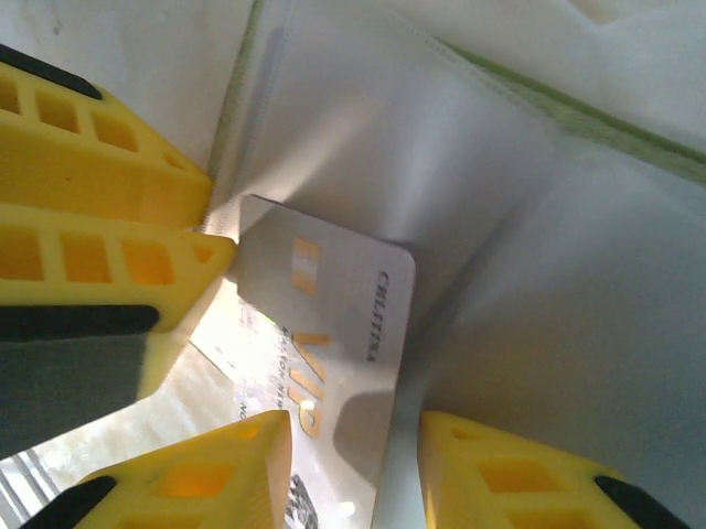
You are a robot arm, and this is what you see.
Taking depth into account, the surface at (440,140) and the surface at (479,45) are 0.019 m apart.
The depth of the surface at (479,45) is 0.084 m.
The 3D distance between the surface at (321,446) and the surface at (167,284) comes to 0.056 m.
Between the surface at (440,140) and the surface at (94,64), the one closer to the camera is the surface at (440,140).
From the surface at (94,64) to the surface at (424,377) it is 0.145 m.
